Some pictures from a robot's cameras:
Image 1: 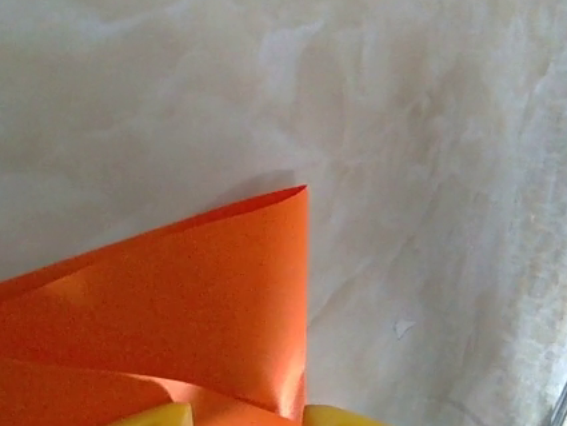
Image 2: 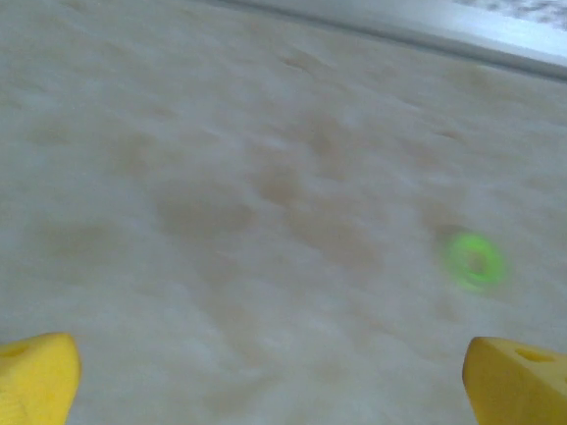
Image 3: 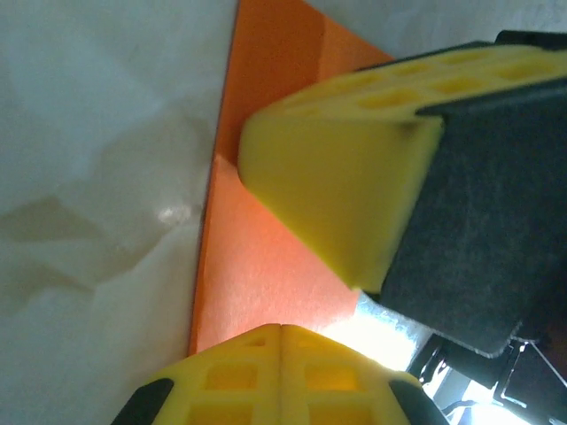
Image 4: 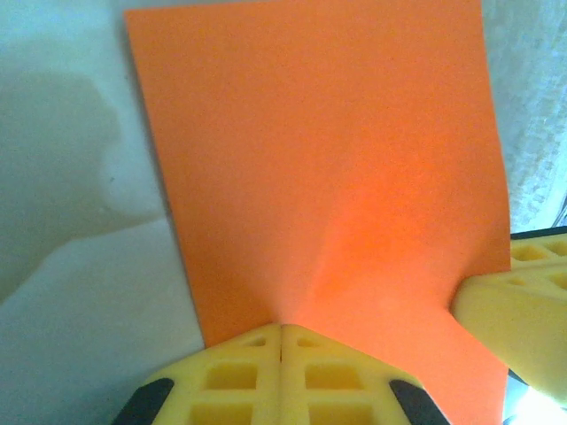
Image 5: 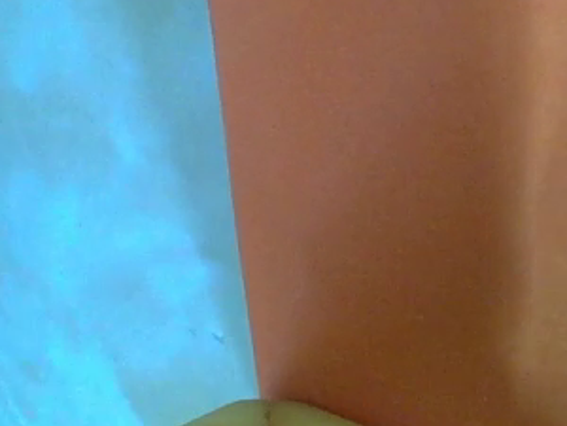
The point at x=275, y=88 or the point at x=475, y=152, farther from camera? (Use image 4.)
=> The point at x=475, y=152 is further.
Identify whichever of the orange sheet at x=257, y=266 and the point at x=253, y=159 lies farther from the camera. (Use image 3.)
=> The orange sheet at x=257, y=266 is deeper.
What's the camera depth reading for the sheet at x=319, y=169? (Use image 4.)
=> Roughly 0.080 m.
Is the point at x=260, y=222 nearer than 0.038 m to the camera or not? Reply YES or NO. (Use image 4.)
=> NO
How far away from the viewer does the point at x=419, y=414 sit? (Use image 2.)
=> The point at x=419, y=414 sits about 0.238 m away.
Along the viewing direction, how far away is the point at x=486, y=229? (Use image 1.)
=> About 0.230 m from the camera.
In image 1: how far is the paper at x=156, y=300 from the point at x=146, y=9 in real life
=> About 0.046 m apart.
